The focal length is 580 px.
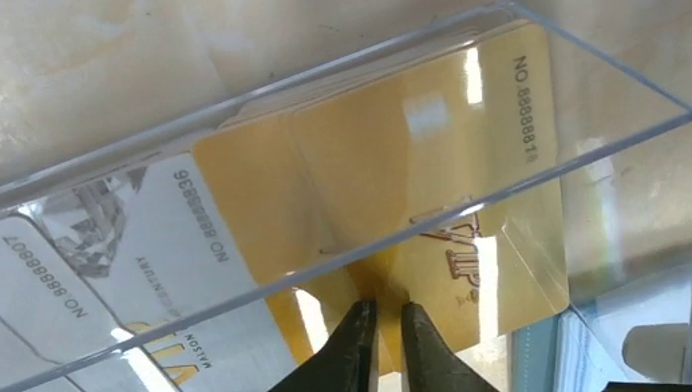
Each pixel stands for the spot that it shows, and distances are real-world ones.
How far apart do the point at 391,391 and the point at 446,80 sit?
113 mm

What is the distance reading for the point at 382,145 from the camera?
123mm

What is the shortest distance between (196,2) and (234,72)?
0.050 feet

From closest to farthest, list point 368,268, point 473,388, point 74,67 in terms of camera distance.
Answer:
point 473,388 < point 74,67 < point 368,268

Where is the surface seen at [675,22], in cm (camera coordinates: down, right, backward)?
(-4.2, 7.9, -13.7)

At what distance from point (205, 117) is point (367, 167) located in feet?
0.12

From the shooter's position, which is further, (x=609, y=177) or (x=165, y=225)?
(x=609, y=177)

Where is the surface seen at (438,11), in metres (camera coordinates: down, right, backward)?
(-0.039, 0.020, -0.125)

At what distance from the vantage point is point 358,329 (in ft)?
0.39

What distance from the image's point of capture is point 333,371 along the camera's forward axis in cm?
9.4

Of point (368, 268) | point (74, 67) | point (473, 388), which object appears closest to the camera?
point (473, 388)

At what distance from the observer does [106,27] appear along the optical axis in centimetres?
11.4

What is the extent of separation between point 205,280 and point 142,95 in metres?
0.04

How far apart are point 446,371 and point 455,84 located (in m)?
0.06

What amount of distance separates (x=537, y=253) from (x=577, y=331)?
4.5 cm

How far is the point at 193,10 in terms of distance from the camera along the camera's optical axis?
0.12 meters

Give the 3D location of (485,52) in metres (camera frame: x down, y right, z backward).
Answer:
(-0.028, 0.028, -0.116)

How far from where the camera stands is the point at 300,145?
0.12 m

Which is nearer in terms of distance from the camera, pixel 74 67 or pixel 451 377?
pixel 451 377

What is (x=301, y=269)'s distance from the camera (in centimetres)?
13.5

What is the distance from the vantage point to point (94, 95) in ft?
0.39

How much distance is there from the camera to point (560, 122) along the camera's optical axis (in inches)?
5.71

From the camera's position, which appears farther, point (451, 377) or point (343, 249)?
point (343, 249)
